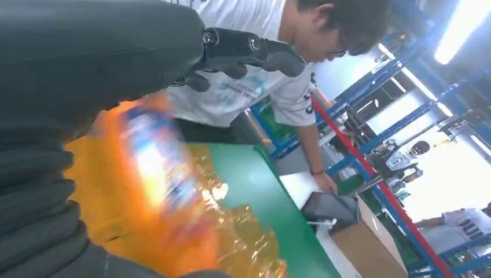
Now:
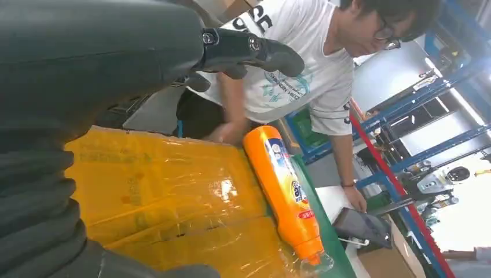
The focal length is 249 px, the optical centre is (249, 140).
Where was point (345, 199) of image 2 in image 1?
[314, 184]
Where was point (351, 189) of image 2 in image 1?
[320, 174]
